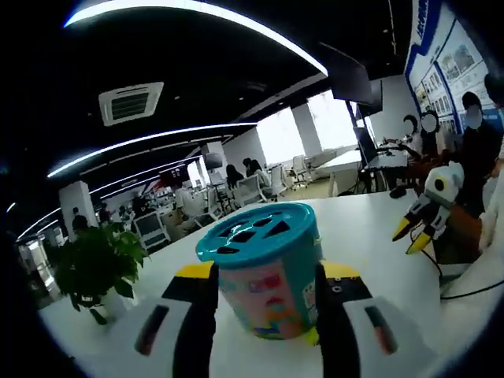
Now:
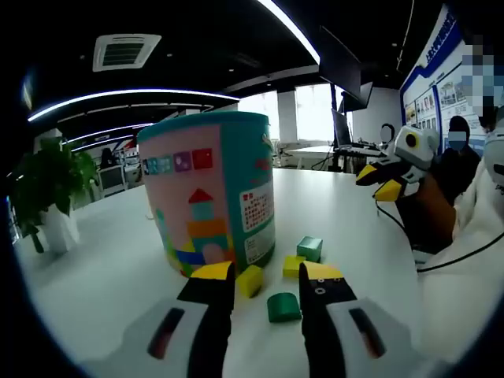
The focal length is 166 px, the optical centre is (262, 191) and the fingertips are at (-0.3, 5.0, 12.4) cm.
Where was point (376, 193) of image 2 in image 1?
[410, 247]
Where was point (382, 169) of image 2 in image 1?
[414, 218]
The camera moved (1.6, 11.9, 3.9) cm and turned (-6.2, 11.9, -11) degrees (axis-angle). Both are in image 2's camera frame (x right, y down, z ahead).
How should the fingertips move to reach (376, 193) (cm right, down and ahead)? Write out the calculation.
In image 1: (410, 247)
Lens distortion: too large to triangulate
Estimated depth ≈ 19.6 cm
Right of the camera ≈ 16.2 cm
Down from the camera ≈ 0.2 cm
From the fingertips = (right, down, depth) - fingertips = (16.2, 0.2, 19.6) - (-0.3, 5.0, 12.4) = (16.5, -4.8, 7.2) cm
Between the fingers? no
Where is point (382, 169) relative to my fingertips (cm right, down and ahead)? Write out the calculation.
In image 1: (414, 218)
Lens distortion: too large to triangulate
Estimated depth ≈ 22.7 cm
Right of the camera ≈ 20.3 cm
Down from the camera ≈ -3.7 cm
From the fingertips = (right, down, depth) - fingertips = (20.3, -3.7, 22.7) - (-0.3, 5.0, 12.4) = (20.6, -8.7, 10.3) cm
Between the fingers? no
